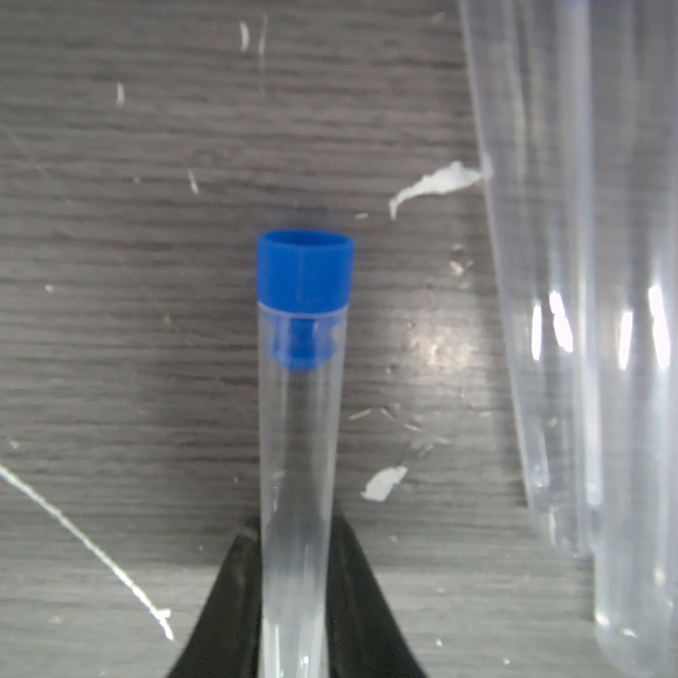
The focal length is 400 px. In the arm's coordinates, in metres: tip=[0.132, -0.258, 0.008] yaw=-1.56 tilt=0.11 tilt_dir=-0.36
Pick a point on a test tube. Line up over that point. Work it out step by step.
Test tube: at (290, 558)
Going straight down, the gripper lands at: (282, 549)
Gap right in the image ≈ 0.002 m
Gap up in the image ≈ 0.005 m, after correcting for the viewing angle (in raw pixels, the point is below the landing spot)
Image right, in the arm's axes = (cos(yaw), sin(yaw)) = (cos(-1.56), sin(-1.56)) = (0.011, -1.000)
Image up, in the arm's axes = (-sin(yaw), cos(yaw)) = (1.000, 0.011)
Move = gap right · image right + gap up · image up = 0.002 · (0.011, -1.000) + 0.005 · (1.000, 0.011) = (0.005, -0.002) m
New position = tip + move = (0.132, -0.258) + (0.005, -0.002) = (0.137, -0.260) m
Length of the move = √(0.005² + (-0.002)²) = 0.005 m
Lined up to begin with (within 0.02 m)? 0.005 < 0.02, so yes
